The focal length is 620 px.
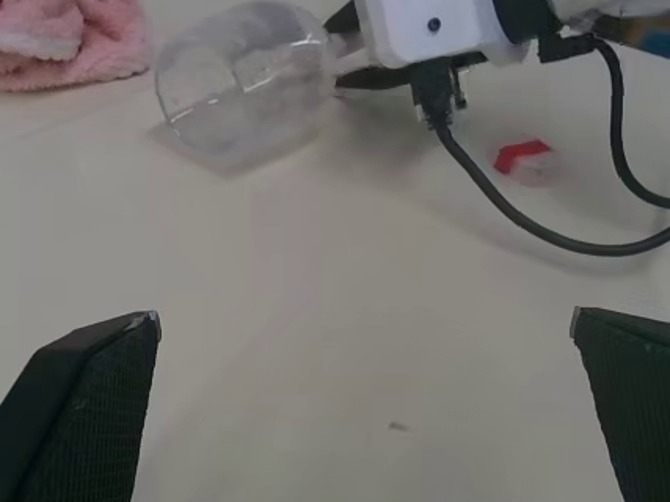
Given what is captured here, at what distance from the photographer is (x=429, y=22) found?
0.269 m

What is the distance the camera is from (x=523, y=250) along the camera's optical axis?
0.293 m

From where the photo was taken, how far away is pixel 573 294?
0.894 feet

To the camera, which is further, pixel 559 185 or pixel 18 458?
pixel 559 185

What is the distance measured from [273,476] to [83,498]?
122mm

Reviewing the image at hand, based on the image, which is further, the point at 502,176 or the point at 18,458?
the point at 502,176

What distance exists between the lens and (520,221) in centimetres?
28.8

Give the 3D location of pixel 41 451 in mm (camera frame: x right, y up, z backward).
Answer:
(-30, -20, -61)

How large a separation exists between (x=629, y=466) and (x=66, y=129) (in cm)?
30.7

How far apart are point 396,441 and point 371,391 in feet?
0.069

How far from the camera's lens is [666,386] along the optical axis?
0.255 feet

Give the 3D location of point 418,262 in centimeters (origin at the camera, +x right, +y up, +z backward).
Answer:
(3.6, -0.5, -27.5)

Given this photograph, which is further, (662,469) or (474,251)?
(474,251)

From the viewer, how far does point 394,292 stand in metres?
0.257

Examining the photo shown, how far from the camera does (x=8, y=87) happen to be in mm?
330

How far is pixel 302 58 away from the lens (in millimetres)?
314

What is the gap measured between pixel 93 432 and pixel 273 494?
0.385 feet

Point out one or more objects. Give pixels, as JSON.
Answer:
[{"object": "fallen wine glass", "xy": [245, 80]}]
